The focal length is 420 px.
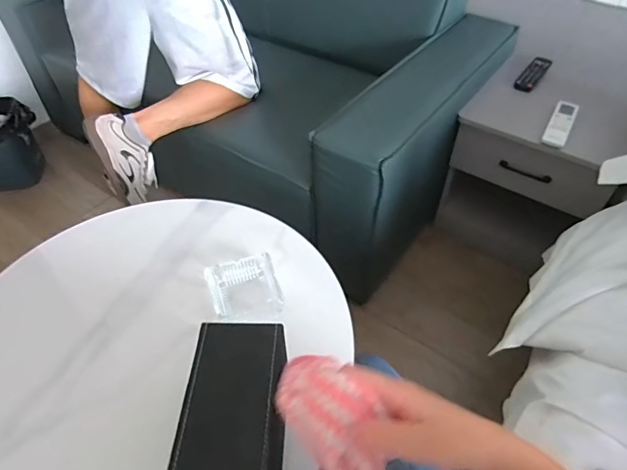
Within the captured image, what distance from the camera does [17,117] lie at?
140.3 cm

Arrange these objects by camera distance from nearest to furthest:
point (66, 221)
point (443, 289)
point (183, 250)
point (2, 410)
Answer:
point (2, 410) < point (183, 250) < point (443, 289) < point (66, 221)

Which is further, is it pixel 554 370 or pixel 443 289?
pixel 443 289

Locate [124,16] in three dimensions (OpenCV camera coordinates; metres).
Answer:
(-0.420, -0.485, 0.944)

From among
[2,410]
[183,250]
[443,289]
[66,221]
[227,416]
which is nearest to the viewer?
[227,416]

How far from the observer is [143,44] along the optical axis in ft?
3.386

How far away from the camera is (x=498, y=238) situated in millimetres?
1216

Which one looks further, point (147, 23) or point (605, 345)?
point (147, 23)

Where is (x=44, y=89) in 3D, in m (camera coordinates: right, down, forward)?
(-1.012, -0.548, 1.603)

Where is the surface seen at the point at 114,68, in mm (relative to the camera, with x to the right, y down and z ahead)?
(-515, -432, 1099)

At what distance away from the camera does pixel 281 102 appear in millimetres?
1524

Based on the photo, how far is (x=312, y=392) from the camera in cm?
30.0

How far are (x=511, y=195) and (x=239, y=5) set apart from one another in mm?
1026

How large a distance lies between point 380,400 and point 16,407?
49.8 cm

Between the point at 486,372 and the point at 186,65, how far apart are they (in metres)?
1.108

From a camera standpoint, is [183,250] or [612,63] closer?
[183,250]

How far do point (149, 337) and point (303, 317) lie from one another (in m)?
0.235

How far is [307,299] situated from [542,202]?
2.406 ft

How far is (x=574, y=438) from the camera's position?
1.712ft

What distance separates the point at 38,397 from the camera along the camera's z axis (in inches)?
21.88

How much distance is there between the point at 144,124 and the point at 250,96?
321 mm

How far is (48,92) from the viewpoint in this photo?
5.255 feet

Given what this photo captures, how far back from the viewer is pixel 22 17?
134.0 centimetres
